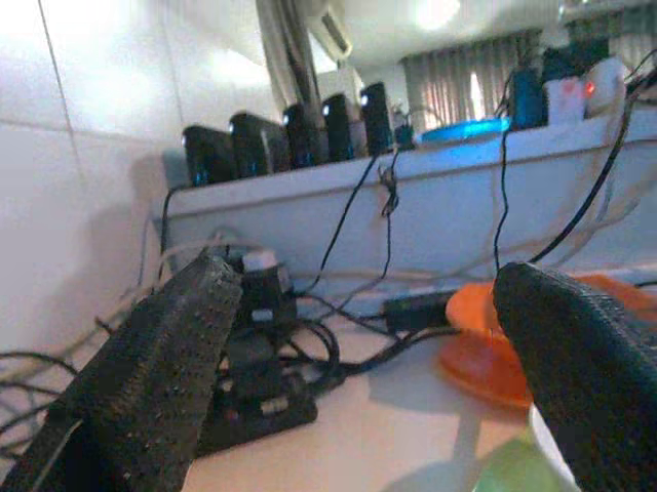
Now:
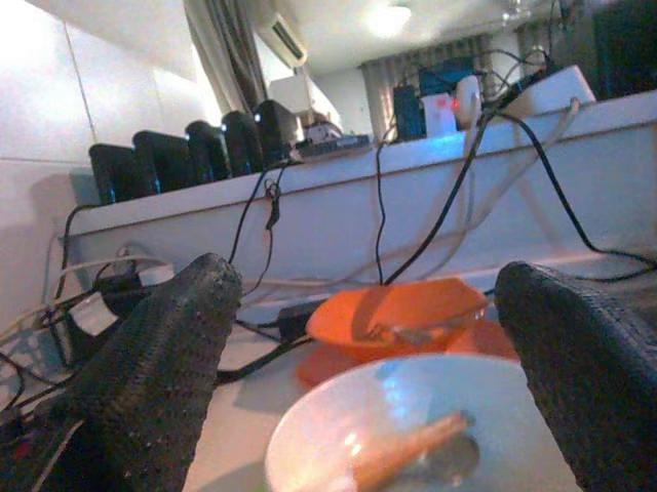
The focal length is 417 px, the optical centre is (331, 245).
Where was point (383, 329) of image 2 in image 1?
hidden
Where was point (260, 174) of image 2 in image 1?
[371, 159]
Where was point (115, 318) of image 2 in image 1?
hidden
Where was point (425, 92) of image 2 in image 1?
[548, 77]
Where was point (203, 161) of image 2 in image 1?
[301, 145]
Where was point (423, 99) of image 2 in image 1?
[547, 85]
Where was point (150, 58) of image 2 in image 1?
[227, 43]
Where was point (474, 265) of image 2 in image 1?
[602, 264]
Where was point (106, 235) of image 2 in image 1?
[199, 218]
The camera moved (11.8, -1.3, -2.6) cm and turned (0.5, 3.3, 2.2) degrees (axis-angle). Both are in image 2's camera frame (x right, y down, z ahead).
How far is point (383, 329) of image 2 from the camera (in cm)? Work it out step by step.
Match in image 1: hidden, so can't triangulate
Estimated depth ~ 46.2 cm
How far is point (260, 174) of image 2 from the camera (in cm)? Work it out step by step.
Match in image 1: (371, 159)
Lens distortion: small
With the camera's turn undone = (371, 159) rotated by (-0.5, -3.3, -2.2) degrees = (344, 162)
Disparity in x = 344 - 260 = 84 px
Pixels from centre = 344 - 331 = 13 px
Depth = (focal length * move right - pixels from centre * move ahead) / disparity = (417 * 11.8 - 13 * (-2.6)) / 84 = (4920.6 - (-33.8)) / 84 = 4954.4 / 84 = 59.0 cm
